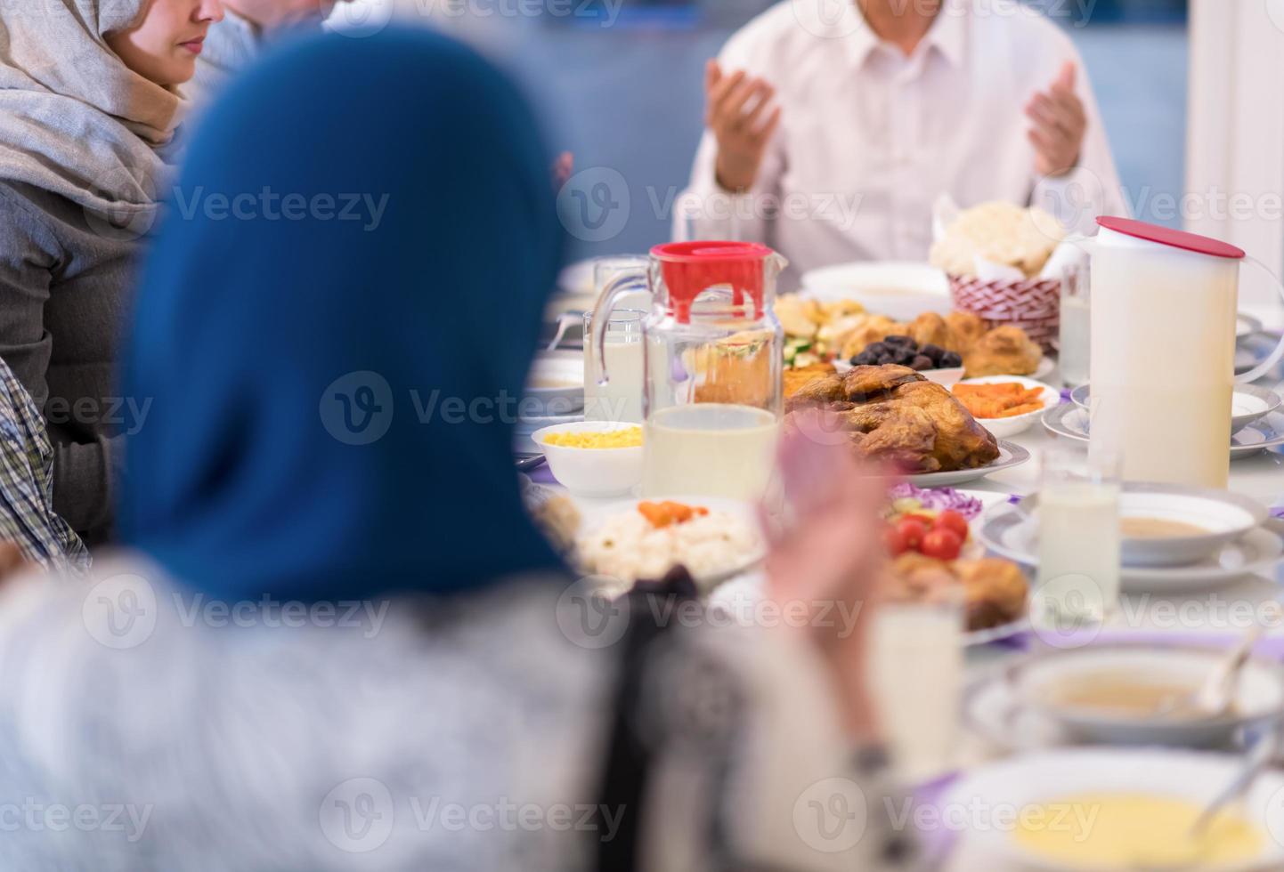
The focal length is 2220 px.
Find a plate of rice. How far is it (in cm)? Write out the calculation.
Position in the image: (670, 539)
Edge pixels: (575, 543), (763, 536)
Size in pixels = √((763 - 575)² + (543 - 536)²) = 188 px
Physical size ≈ 15.7 cm
Distance from the camera = focal length × physical size / size in pixels = 2220 × 15.7 / 188 = 185.4 cm
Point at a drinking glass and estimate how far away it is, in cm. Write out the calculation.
Position in the image: (1076, 543)
Edge pixels: (1071, 636), (1083, 452)
Size in pixels = √((1083 - 1071)² + (636 - 452)²) = 184 px
Physical size ≈ 14.9 cm
Distance from the camera = focal length × physical size / size in pixels = 2220 × 14.9 / 184 = 179.8 cm
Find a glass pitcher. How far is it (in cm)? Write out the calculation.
Position in the image: (705, 367)
Edge pixels: (700, 241), (713, 496)
Size in pixels = √((713 - 700)² + (496 - 241)²) = 255 px
Physical size ≈ 23.4 cm
Distance from the camera = focal length × physical size / size in pixels = 2220 × 23.4 / 255 = 203.7 cm
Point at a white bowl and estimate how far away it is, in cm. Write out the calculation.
Position in the image: (1185, 511)
Edge pixels: (1026, 511), (1265, 520)
Size in pixels = √((1265 - 1026)² + (520 - 511)²) = 239 px
Physical size ≈ 20.3 cm
Distance from the camera = focal length × physical size / size in pixels = 2220 × 20.3 / 239 = 188.6 cm
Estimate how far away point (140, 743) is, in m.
1.357
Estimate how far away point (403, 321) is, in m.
1.325
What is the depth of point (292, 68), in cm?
133.7
